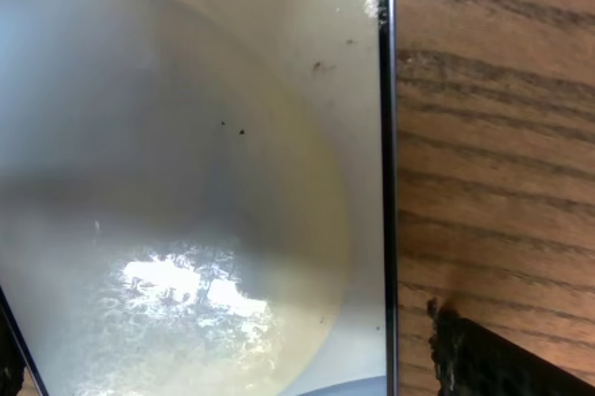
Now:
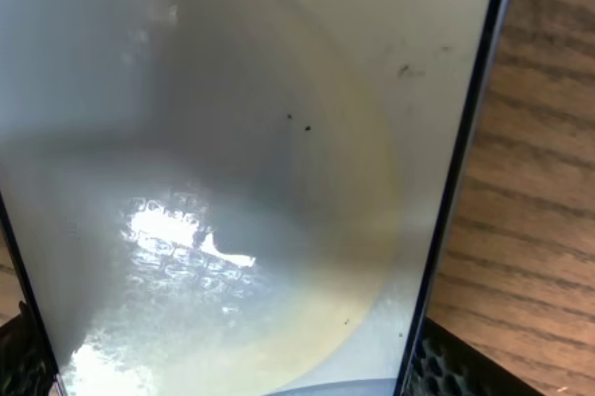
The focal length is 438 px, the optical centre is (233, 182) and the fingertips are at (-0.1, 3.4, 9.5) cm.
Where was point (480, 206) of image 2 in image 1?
[425, 238]
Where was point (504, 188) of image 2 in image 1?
[443, 220]
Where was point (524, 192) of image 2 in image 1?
[462, 222]
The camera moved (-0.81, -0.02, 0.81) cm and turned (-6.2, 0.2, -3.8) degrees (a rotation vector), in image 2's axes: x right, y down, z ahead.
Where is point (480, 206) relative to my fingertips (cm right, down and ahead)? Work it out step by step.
Match in image 1: (425, 238)
Lens distortion: small
With the camera's turn undone = (425, 238) rotated by (6.2, -0.2, 3.8) degrees = (419, 203)
Parallax in x = 419 - 480 = -61 px
Pixels from centre = 419 - 233 = 186 px
Depth = (focal length * move right - pixels from centre * move ahead) / parallax = (438 * (-0.81) - 186 * 0.81) / (-61) = (-354.78 - 150.66) / (-61) = -505.44 / (-61) = 8.3 cm
Right of the camera = (x - centre x) * depth / focal length = (480 - 233) * 8.3 / 438 = 4.7 cm
Down from the camera = (y - centre y) * depth / focal length = (206 - 182) * 8.3 / 438 = 0.5 cm
From the fingertips = (right, down, depth) - fingertips = (4.7, 0.5, 8.3) - (-0.1, 3.4, 9.5) = (4.8, -2.9, -1.2) cm
Between the fingers? no
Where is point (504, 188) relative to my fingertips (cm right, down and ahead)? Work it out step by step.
Match in image 1: (443, 220)
Lens distortion: small
With the camera's turn undone = (443, 220) rotated by (6.2, -0.2, 3.8) degrees = (439, 186)
Parallax in x = 439 - 504 = -65 px
Pixels from centre = 439 - 233 = 206 px
Depth = (focal length * move right - pixels from centre * move ahead) / parallax = (438 * (-0.81) - 206 * 0.81) / (-65) = (-354.78 - 166.86) / (-65) = -521.64 / (-65) = 8.0 cm
Right of the camera = (x - centre x) * depth / focal length = (504 - 233) * 8.0 / 438 = 4.9 cm
Down from the camera = (y - centre y) * depth / focal length = (188 - 182) * 8.0 / 438 = 0.1 cm
From the fingertips = (right, down, depth) - fingertips = (4.9, 0.1, 8.0) - (-0.1, 3.4, 9.5) = (5.0, -3.3, -1.5) cm
Between the fingers? no
